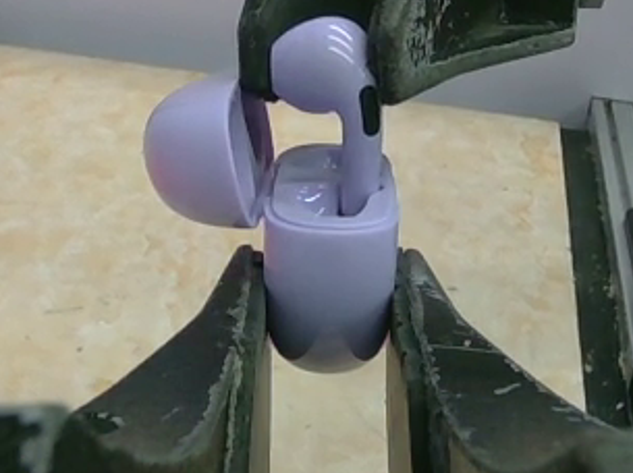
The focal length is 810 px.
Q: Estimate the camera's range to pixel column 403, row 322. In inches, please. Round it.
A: 4 in.
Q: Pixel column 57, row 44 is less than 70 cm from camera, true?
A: No.
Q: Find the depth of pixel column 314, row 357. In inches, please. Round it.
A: 5 in.
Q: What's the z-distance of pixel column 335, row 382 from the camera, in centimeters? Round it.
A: 49 cm.
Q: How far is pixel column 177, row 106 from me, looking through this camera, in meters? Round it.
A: 0.12 m.
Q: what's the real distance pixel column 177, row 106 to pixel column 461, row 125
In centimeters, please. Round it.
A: 67 cm.
